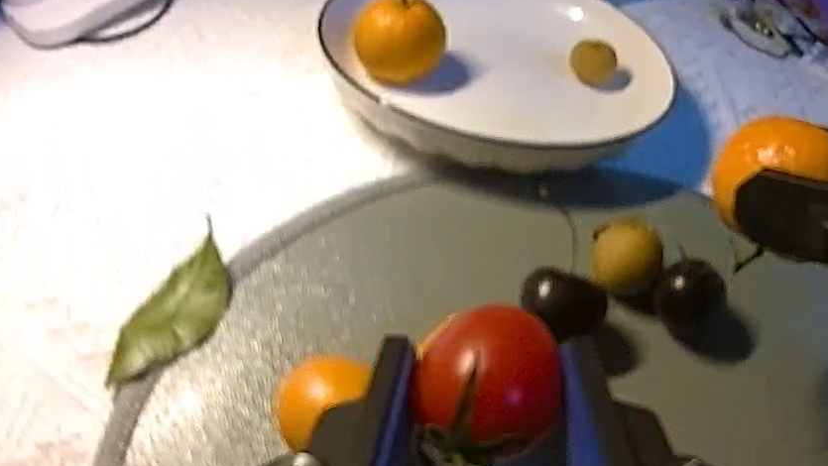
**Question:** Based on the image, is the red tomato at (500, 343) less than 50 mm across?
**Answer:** Yes.

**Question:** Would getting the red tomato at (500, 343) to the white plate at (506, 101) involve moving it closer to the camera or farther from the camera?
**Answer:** Farther.

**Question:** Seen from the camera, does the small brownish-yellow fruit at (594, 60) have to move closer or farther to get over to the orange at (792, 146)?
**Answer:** Closer.

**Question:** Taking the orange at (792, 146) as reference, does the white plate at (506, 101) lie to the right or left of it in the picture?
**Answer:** Left.

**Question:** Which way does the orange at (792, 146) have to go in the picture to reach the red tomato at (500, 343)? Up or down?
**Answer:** Down.

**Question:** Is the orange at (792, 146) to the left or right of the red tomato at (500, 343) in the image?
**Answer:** Right.

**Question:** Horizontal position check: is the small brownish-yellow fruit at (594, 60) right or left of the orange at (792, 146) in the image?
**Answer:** Left.

